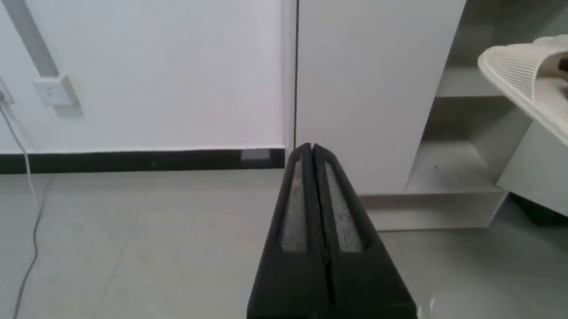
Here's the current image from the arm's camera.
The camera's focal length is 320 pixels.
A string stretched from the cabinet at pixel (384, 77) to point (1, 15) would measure 74.9 cm.
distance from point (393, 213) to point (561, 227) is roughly 42.3 cm
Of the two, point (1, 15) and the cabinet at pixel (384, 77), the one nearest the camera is the cabinet at pixel (384, 77).
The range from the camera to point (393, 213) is 75.6 cm.
